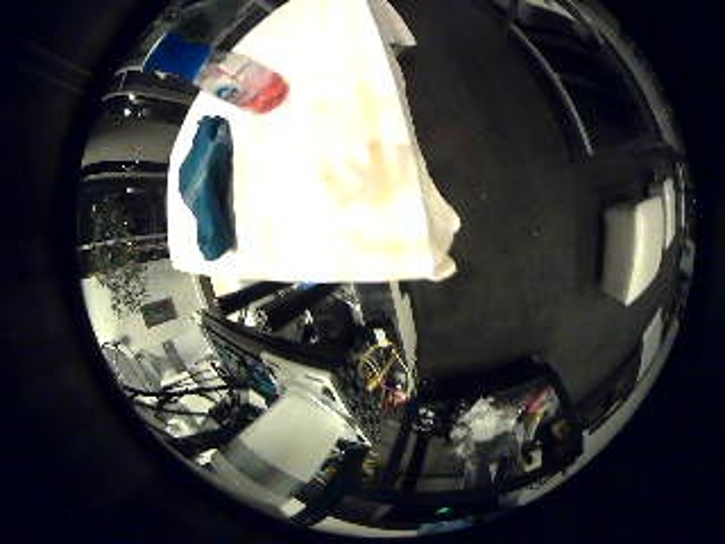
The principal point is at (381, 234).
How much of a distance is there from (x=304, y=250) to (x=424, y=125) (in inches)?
32.93

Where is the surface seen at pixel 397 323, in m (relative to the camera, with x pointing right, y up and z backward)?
(0.032, -0.342, -0.547)

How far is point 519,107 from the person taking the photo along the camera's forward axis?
63.3 centimetres

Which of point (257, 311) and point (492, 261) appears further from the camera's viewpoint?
point (492, 261)

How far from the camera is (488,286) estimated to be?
717 millimetres

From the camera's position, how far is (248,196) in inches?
9.25

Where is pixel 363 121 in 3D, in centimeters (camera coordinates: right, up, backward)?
(-2.9, 11.9, -17.5)

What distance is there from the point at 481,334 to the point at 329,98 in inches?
42.29

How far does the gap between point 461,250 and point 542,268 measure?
451 millimetres

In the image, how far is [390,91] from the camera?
16.5cm

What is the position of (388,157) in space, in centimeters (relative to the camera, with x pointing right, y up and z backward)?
(0.0, 7.1, -17.1)

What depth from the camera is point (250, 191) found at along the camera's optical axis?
0.763ft

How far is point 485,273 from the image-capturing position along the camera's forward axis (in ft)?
2.363

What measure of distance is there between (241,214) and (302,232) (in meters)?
0.160

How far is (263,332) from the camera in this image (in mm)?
238

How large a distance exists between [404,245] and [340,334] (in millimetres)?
584

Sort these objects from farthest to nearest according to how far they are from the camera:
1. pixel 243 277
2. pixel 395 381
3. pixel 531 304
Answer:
pixel 531 304, pixel 395 381, pixel 243 277

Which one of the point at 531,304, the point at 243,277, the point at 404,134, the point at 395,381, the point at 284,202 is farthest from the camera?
the point at 531,304

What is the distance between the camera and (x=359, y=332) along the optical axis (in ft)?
1.795

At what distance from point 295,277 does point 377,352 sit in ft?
1.613

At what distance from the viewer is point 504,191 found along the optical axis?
0.690 meters

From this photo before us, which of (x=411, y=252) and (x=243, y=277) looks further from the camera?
(x=243, y=277)

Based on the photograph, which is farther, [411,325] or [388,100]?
[411,325]
